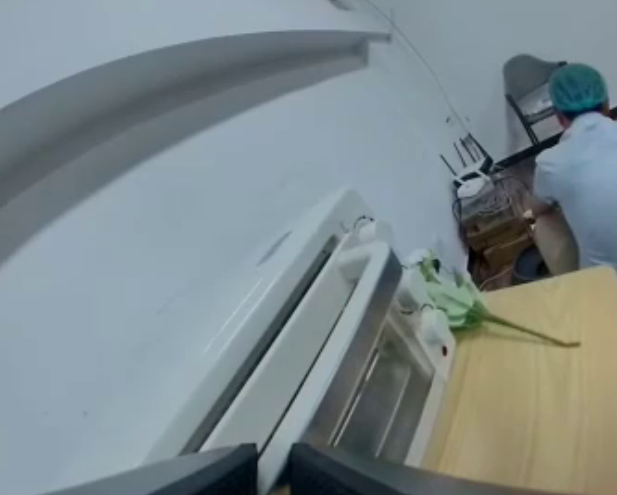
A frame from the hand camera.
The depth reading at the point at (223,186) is 28.0 inches.
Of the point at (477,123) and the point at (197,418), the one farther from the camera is the point at (477,123).
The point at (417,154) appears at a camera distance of 66.1 inches.
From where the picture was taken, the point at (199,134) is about 28.6 inches away.
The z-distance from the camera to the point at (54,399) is 12.4 inches.
